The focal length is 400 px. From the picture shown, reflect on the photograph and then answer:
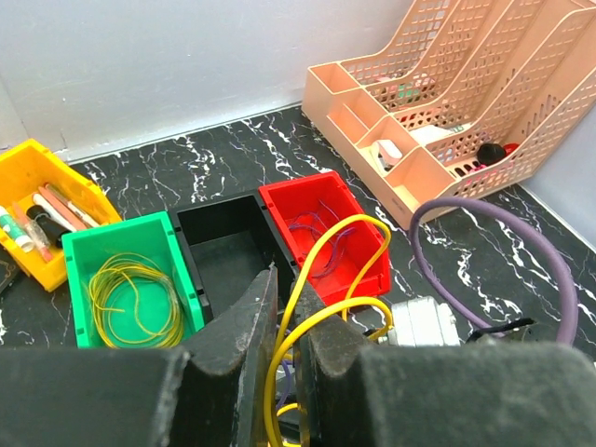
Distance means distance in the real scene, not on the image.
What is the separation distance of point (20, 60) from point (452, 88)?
65.4cm

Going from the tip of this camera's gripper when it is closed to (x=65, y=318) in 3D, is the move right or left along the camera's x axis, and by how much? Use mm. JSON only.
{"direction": "left", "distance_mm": 272}

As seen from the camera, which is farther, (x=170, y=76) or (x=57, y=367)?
(x=170, y=76)

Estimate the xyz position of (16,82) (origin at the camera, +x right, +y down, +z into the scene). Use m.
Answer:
(-0.374, -0.187, 0.521)

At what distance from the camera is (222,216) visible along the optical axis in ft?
1.75

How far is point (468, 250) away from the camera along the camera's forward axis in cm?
62.9

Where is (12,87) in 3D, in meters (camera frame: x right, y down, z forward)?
(-0.381, -0.182, 0.523)

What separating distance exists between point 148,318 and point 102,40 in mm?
380

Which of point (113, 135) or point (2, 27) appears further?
point (113, 135)

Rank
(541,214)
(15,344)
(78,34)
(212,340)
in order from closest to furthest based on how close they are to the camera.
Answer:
(212,340), (15,344), (78,34), (541,214)

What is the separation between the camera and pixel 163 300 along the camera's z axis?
0.50m

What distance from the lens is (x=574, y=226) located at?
73.3 centimetres

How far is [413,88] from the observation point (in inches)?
30.97

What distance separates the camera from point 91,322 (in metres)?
0.42

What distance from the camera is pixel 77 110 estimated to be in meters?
0.59

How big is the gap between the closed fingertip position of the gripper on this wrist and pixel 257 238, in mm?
409

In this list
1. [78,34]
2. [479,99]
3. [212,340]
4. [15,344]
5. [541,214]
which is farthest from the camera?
[479,99]

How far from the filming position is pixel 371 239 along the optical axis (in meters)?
0.53

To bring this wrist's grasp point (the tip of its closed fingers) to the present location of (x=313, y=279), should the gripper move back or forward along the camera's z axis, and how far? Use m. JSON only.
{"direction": "forward", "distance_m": 0.402}

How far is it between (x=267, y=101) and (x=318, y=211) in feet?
0.91

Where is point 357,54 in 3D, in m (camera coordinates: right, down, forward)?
(0.117, -0.335, 0.802)

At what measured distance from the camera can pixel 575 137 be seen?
2.242 ft

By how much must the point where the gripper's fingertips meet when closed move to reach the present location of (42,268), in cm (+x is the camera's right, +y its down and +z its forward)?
(-28.8, 3.3, 30.3)

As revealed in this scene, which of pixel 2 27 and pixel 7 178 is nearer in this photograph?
pixel 2 27

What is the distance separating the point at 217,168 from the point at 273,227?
209 mm

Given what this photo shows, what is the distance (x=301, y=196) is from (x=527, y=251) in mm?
378

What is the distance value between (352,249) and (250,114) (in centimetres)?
34.2
